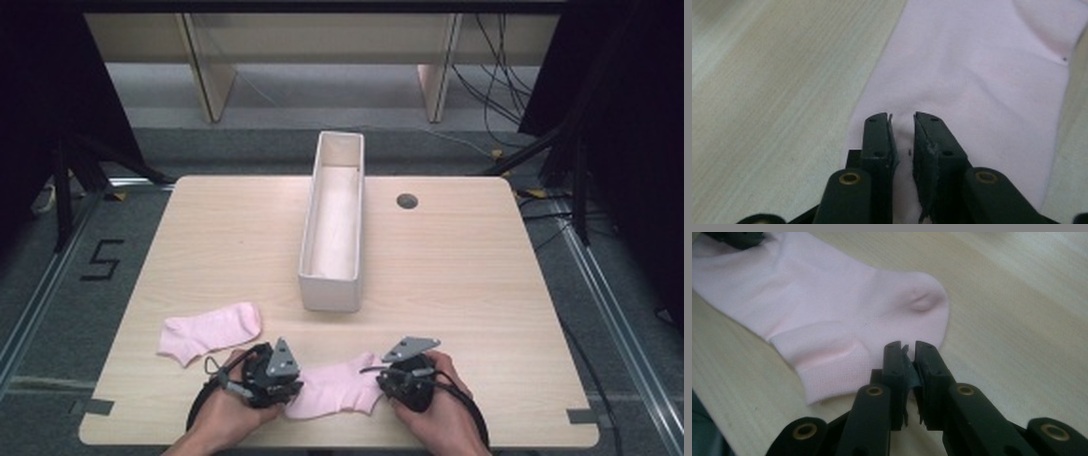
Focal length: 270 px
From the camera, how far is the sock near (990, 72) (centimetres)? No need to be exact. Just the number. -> 12
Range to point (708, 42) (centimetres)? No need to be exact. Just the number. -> 13
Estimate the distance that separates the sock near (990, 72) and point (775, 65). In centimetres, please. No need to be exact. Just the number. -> 10
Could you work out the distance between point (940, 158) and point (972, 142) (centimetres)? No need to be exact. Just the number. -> 4
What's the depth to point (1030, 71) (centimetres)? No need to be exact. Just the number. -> 12
